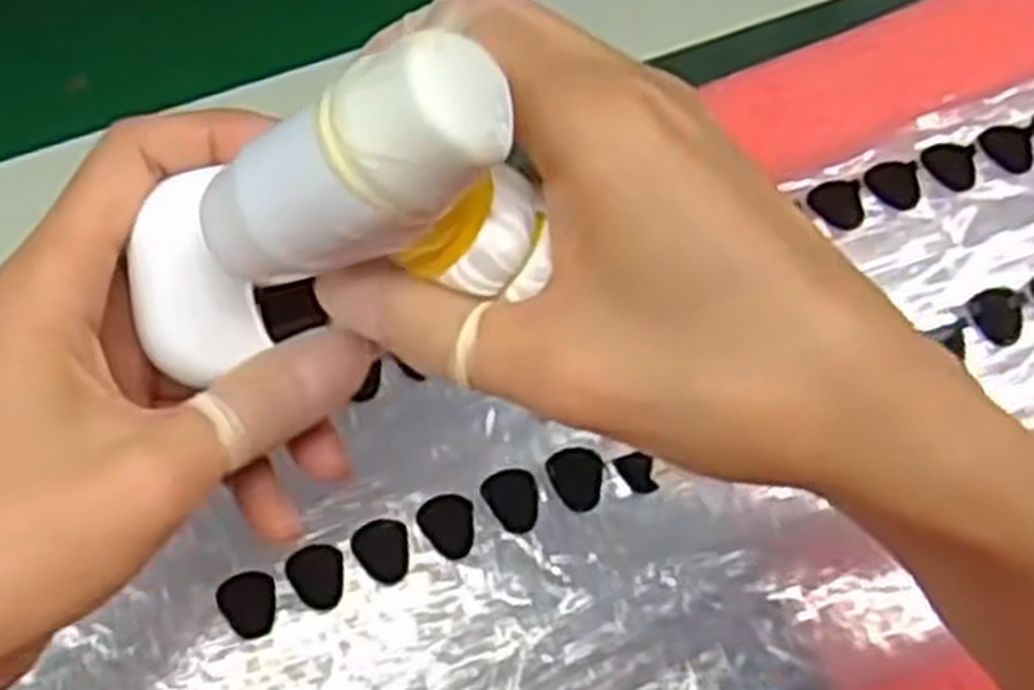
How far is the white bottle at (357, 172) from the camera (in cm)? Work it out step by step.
Edges: (224, 269), (489, 53)
Physical span ≈ 5.7 cm
Apparent span = √((489 − 224)² + (269 − 53)²) = 342 px
Focal length ≈ 1170 px
Distance from the camera = focal length × physical span / apparent span = 1170 × 5.7 / 342 = 19.5 cm
